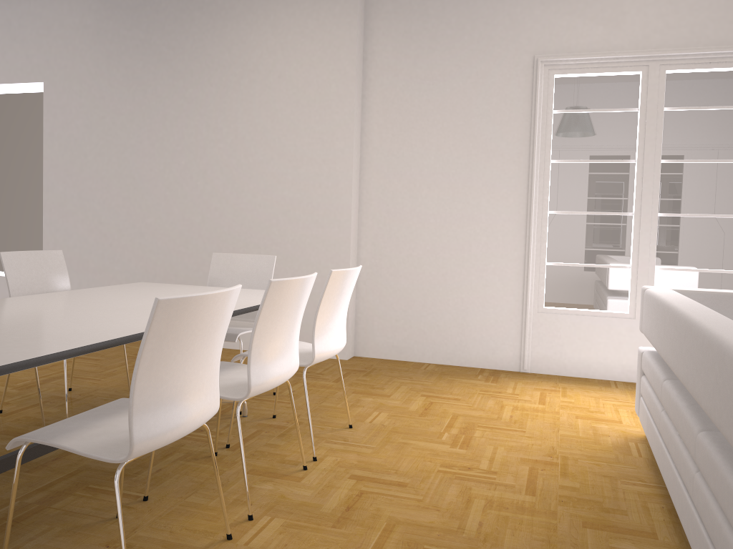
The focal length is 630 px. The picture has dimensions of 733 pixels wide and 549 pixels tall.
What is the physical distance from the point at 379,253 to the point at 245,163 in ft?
4.68

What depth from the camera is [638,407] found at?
3.52 m

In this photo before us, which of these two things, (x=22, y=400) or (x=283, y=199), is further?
(x=283, y=199)

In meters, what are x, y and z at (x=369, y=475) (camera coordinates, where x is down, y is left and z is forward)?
(0.98, -0.01, 2.91)

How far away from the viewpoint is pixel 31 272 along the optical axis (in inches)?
152

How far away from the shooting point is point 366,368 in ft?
16.7

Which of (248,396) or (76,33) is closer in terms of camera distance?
(248,396)

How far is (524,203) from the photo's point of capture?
508cm

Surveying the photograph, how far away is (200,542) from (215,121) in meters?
4.15

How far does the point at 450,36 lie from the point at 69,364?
157 inches

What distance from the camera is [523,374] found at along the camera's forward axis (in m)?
5.06

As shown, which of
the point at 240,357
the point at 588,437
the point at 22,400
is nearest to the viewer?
the point at 240,357

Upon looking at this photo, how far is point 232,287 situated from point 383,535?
42.9 inches

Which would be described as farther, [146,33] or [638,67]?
[146,33]

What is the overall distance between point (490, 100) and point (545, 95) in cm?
43

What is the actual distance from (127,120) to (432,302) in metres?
3.30

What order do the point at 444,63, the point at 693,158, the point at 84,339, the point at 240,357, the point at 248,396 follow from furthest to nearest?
the point at 444,63 → the point at 693,158 → the point at 240,357 → the point at 248,396 → the point at 84,339

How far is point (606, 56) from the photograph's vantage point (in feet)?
15.8

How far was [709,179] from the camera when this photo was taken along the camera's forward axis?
472 centimetres

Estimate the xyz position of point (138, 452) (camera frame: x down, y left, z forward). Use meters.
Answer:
(0.55, 0.65, 1.81)

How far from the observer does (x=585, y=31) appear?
4889 millimetres

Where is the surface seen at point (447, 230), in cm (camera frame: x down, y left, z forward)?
(-26, -67, 527)

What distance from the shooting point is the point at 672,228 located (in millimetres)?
4812
